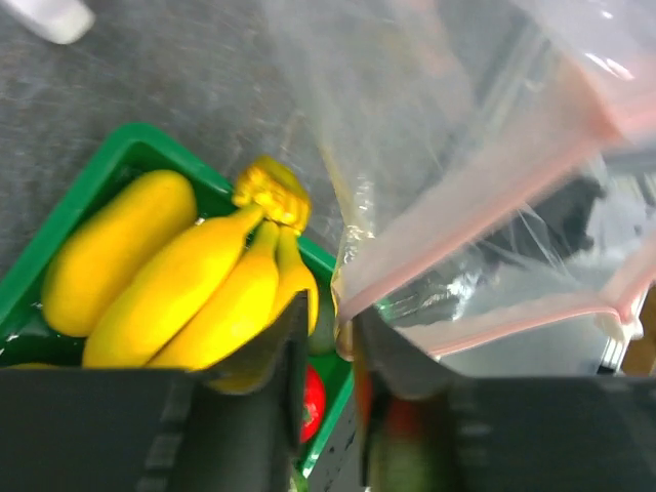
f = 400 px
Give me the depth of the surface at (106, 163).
22.5cm
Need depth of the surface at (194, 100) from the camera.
30.6cm
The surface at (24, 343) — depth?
25.0cm
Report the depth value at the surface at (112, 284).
22.7cm
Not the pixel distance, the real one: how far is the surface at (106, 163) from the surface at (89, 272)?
6.2cm
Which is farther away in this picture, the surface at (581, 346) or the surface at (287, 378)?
The surface at (581, 346)
